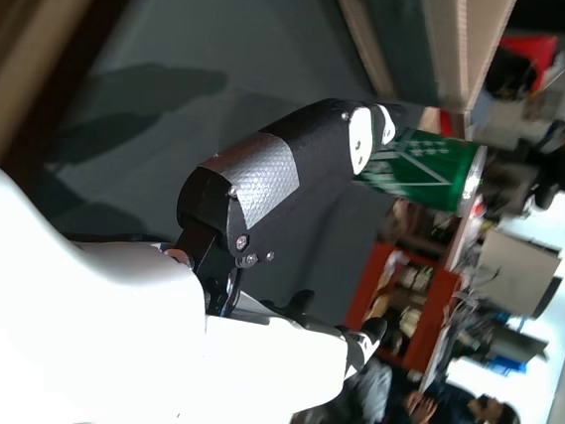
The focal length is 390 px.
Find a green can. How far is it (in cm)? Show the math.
Pixel: (431, 170)
Edge pixels: (414, 200), (430, 133)
Apparent span = √((430 - 414)² + (200 - 133)²) = 69 px
Physical span ≈ 4.7 cm
Depth = focal length × physical span / apparent span = 390 × 4.7 / 69 = 26.6 cm
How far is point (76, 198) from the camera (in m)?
0.17
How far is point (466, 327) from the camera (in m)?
1.78
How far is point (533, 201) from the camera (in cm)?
326.3
